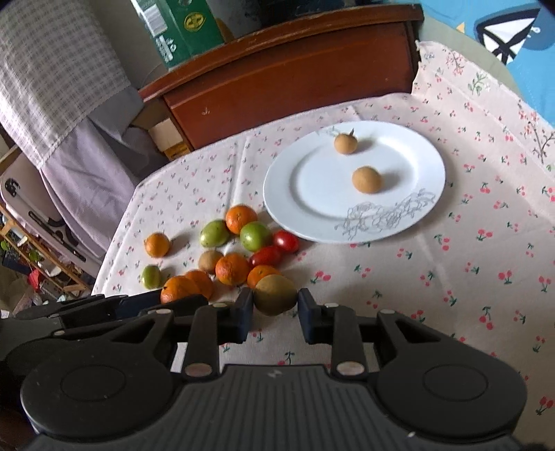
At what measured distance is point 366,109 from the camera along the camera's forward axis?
35.7 cm

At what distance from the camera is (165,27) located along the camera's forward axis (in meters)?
0.277

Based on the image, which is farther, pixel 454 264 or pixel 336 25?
pixel 336 25

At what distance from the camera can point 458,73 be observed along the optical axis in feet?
0.718

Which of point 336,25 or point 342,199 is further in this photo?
point 336,25

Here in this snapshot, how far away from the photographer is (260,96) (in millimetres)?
385

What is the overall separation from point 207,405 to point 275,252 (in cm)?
18.8

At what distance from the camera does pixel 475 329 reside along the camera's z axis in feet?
0.426

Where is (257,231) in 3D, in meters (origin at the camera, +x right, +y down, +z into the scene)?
(-0.015, -0.001, 0.240)

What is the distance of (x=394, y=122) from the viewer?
318mm

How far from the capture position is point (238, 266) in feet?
0.734

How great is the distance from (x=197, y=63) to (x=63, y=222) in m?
0.706

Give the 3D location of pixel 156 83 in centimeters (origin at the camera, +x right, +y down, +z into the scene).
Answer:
(-19.5, -24.9, 34.6)

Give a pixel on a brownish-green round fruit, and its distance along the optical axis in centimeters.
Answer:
(275, 294), 13.7 centimeters

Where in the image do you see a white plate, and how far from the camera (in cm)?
[409, 215], 20.1 cm

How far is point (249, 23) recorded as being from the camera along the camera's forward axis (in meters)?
0.413

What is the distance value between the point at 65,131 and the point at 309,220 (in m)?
0.614

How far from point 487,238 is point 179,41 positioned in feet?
1.529

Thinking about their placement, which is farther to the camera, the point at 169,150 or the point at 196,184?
the point at 169,150
